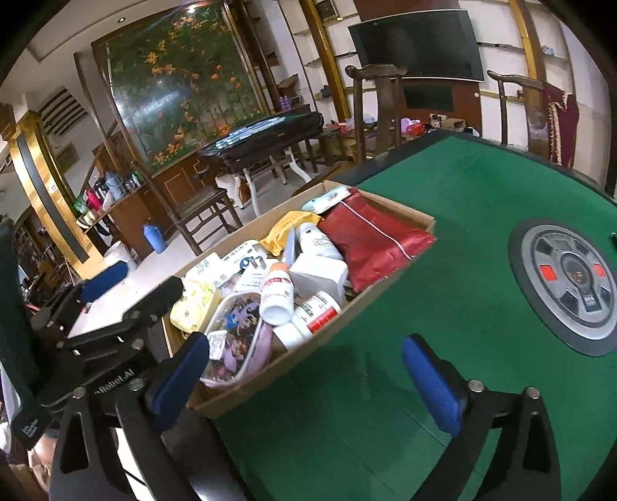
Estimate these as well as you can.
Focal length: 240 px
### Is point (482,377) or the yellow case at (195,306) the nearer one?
Point (482,377), by the look of it.

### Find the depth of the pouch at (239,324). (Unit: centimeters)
Depth: 20.0 centimeters.

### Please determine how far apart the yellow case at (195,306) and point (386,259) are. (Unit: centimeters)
About 19.8 centimeters.

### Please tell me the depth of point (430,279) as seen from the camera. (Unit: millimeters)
I'd say 222 millimeters.

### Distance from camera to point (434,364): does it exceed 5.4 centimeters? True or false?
true

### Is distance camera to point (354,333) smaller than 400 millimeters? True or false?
true

